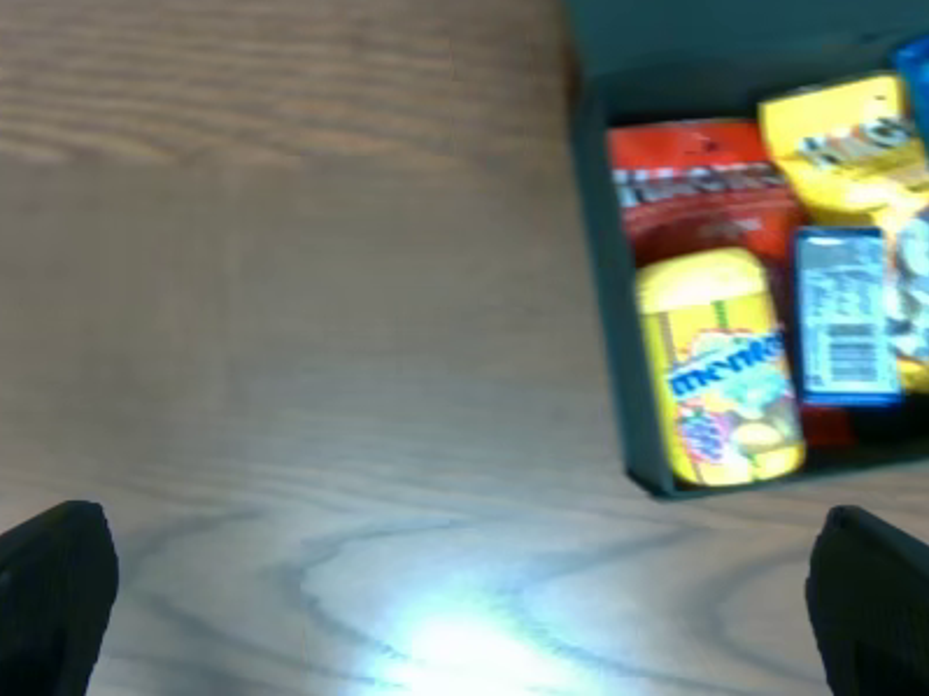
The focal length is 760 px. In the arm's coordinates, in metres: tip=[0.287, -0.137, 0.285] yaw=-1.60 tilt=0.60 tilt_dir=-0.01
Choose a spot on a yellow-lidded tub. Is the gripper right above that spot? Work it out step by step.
Yellow-lidded tub: at (715, 345)
Spot straight below the gripper: (462, 425)
Offset right in the image ≈ 0.101 m
Offset up in the image ≈ 0.036 m
Image right, in the arm's axes = (cos(yaw), sin(yaw)) = (cos(-1.60), sin(-1.60)) = (-0.029, -1.000)
Image up, in the arm's axes = (-sin(yaw), cos(yaw)) = (1.000, -0.029)
Move = offset right × image right + offset up × image up = 0.101 × (-0.029, -1.000) + 0.036 × (1.000, -0.029) = (0.033, -0.102) m
Goal = tip + move = (0.287, -0.137) + (0.033, -0.102) = (0.320, -0.239) m
Length of the move = √(0.033² + (-0.102)²) = 0.107 m
Lined up (within 0.02 m)? 0.107 ≥ 0.02, so no
